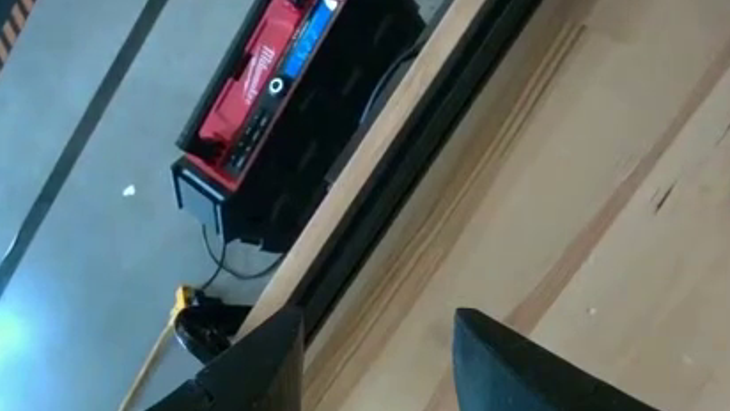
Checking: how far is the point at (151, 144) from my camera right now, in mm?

1610

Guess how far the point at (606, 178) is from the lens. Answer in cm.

29

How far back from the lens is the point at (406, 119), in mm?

324

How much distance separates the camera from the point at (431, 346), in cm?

31

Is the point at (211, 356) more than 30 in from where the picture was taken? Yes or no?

No

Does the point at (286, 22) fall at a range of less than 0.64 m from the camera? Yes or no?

No

